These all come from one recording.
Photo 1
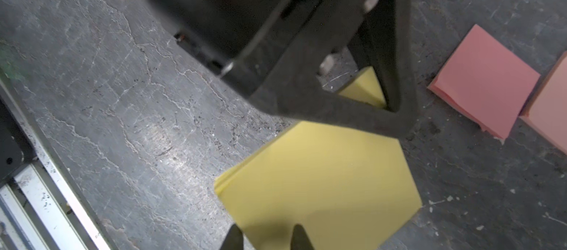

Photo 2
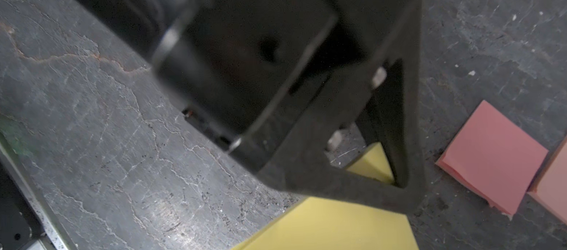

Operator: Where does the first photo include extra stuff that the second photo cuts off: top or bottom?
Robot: bottom
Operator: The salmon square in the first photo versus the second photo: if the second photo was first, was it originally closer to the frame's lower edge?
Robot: yes
